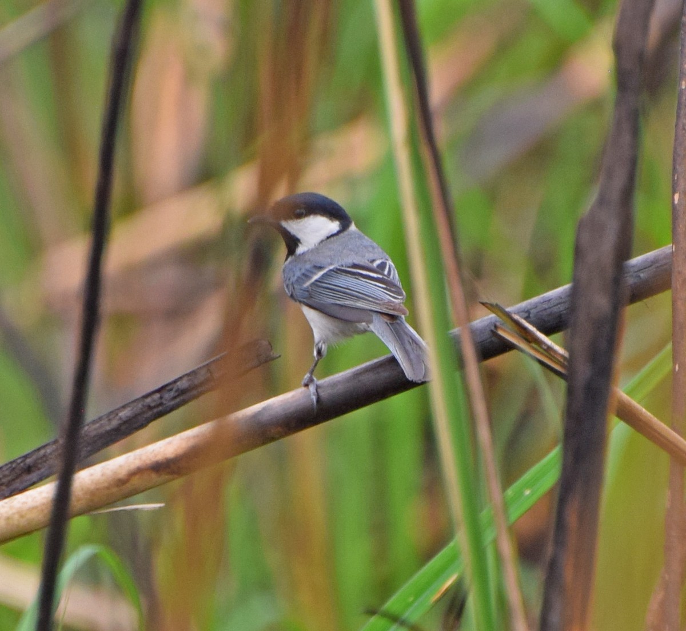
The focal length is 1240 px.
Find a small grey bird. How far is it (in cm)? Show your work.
Location: (342, 281)
Edge pixels: (284, 199), (411, 380)
Size in pixels = √((411 − 284)² + (380 − 199)²) = 221 px
Physical size ≈ 11.0 cm
Distance = focal length × physical size / size in pixels = 1240 × 11.0 / 221 = 61.7 cm
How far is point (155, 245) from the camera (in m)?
0.755
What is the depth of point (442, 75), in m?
0.751
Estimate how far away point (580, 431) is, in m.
0.342
